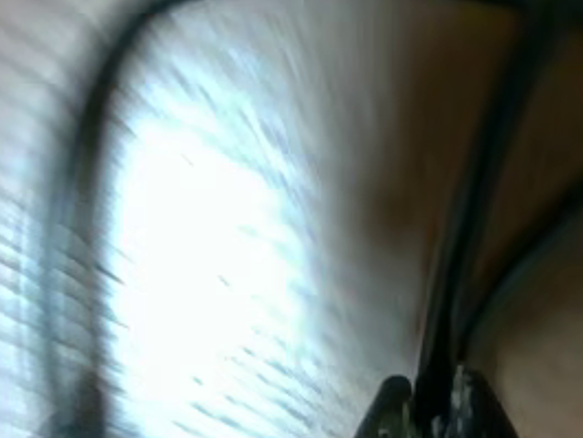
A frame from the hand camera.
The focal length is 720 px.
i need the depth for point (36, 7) 10.5 cm
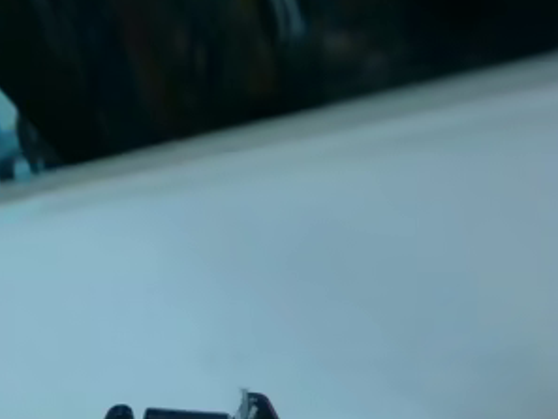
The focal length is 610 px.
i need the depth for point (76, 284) 64.0 cm
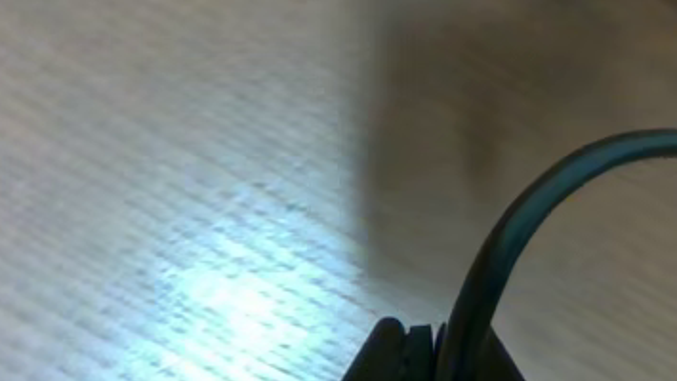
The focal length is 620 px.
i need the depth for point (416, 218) 15.1 cm
